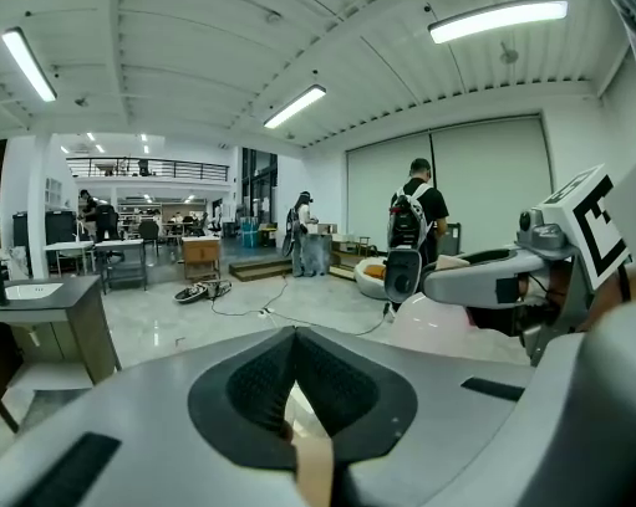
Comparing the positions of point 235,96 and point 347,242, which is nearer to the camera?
point 235,96

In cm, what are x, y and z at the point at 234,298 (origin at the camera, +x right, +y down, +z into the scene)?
(-110.7, 63.0, 234.3)

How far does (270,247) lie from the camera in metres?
5.06

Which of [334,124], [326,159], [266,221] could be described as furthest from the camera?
[266,221]

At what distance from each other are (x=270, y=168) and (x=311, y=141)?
151.2cm

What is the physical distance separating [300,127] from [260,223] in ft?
9.89

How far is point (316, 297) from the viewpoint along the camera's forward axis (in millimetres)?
2602

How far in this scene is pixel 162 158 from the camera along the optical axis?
12.338 feet

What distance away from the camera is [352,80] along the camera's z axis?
191.7 cm

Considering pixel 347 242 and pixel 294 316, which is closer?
pixel 294 316

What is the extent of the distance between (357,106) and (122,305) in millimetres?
4545

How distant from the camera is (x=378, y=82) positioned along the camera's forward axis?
1.95 m

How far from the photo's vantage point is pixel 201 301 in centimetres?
214.6

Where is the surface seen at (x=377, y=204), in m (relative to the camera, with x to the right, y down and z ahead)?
(1.157, -0.927, 3.487)

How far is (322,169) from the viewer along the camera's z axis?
3.94m

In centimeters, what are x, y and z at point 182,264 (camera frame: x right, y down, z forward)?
(-239.5, 22.6, 282.4)

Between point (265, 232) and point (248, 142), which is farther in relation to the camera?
point (265, 232)

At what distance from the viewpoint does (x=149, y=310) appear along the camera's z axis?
1687mm

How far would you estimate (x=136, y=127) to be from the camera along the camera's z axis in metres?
1.82

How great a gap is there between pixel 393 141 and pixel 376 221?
156.6 cm

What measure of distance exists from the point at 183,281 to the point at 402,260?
10.690ft

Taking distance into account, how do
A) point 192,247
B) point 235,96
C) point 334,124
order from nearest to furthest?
point 235,96
point 192,247
point 334,124

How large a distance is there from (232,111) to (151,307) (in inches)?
125.70
